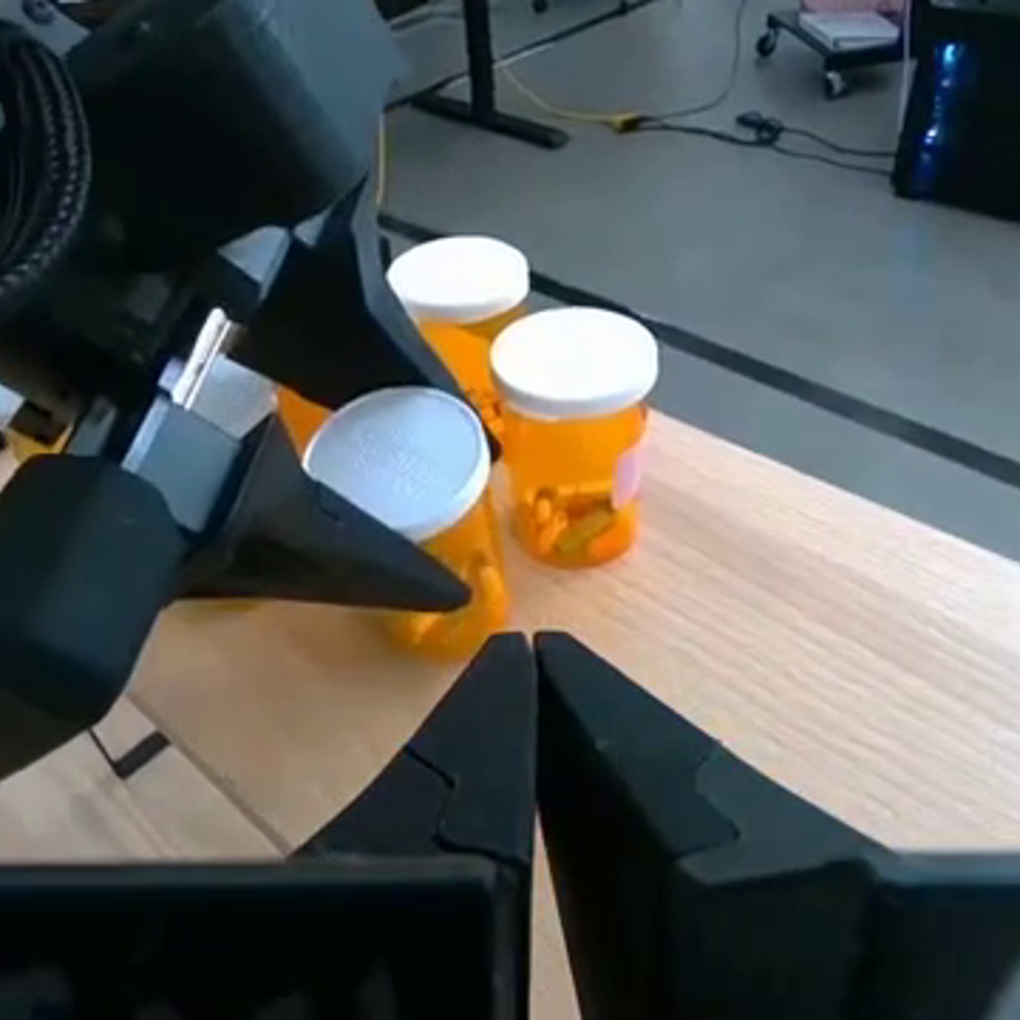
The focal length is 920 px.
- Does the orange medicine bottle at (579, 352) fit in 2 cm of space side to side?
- Nope
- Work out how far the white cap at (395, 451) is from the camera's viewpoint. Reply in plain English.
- The white cap at (395, 451) has a depth from the camera of 23.8 cm.
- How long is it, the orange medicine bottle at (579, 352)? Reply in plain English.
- The length of the orange medicine bottle at (579, 352) is about 7.5 cm.
